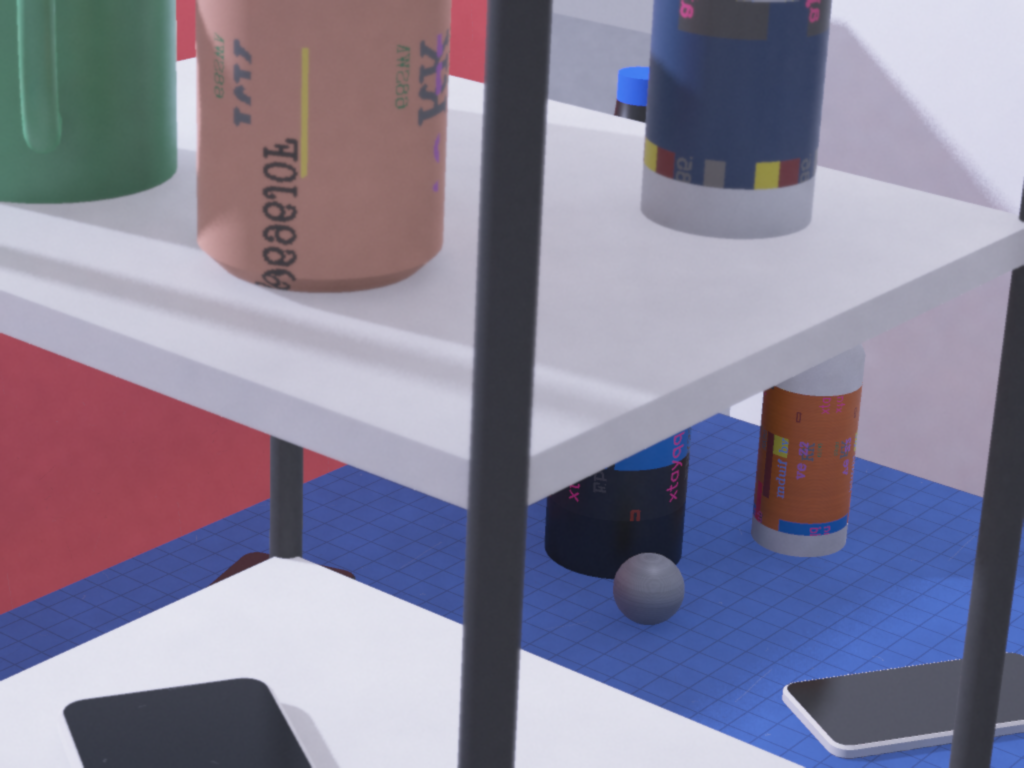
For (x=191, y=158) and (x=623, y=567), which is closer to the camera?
(x=191, y=158)

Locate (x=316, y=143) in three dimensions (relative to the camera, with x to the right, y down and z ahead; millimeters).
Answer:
(-50, -61, 606)

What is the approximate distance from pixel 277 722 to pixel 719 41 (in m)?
0.30

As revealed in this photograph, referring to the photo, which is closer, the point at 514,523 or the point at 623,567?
the point at 514,523

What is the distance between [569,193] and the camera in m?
0.72

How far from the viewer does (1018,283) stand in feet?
2.36

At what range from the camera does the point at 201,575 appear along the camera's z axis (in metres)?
1.45

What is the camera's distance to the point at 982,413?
188.8cm

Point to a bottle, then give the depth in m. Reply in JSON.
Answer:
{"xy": [808, 458], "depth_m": 1.490}

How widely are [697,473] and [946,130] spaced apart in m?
0.39

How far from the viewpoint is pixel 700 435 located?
1.70m

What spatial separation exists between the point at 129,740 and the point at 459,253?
24.6cm

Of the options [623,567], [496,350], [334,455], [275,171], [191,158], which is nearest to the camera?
[496,350]

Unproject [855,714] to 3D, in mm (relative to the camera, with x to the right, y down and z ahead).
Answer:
(190, 183, 1311)

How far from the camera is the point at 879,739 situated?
128.7 cm

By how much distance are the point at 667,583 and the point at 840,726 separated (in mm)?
150

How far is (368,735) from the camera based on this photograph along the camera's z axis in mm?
838

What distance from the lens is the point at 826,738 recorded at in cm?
128.8
